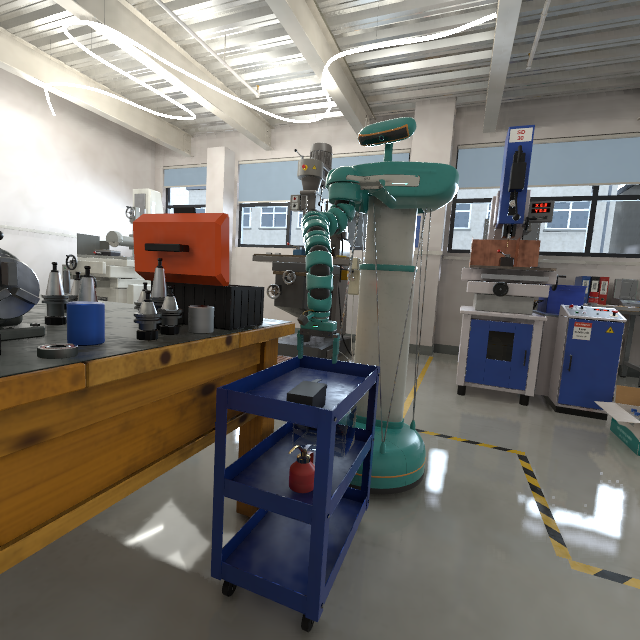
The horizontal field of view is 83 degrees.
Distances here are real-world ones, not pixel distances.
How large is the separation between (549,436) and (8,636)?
8.926ft

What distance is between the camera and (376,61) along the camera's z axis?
154.93 inches

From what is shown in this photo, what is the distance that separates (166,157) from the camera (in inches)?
262.74

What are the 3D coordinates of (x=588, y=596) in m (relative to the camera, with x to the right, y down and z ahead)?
(0.836, 0.861, 1.122)

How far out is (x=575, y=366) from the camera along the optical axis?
275.4cm

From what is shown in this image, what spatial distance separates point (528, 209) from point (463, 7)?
1816 millimetres

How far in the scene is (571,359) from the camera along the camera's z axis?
272.4 cm

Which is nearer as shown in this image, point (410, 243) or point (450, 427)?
point (410, 243)

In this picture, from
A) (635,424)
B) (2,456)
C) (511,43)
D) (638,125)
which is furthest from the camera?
(638,125)

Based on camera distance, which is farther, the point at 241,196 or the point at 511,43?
the point at 241,196

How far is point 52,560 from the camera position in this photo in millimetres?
1132

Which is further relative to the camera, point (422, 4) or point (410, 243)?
point (422, 4)

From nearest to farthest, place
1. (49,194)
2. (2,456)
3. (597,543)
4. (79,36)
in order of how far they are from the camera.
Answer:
(2,456) < (597,543) < (79,36) < (49,194)

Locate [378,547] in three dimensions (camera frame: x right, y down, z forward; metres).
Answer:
(0.207, 0.805, 1.276)

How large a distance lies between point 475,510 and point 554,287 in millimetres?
2337

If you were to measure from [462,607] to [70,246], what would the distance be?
21.099 feet

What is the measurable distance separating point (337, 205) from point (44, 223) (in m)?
5.390

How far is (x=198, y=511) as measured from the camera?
140.8 centimetres

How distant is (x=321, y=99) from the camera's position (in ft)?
15.809

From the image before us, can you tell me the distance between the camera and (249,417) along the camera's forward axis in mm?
1286

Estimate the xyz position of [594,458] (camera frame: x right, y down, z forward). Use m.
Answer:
(1.591, 0.803, 2.089)

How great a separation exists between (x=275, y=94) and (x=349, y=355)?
357.0cm

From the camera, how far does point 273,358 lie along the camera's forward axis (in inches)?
53.91
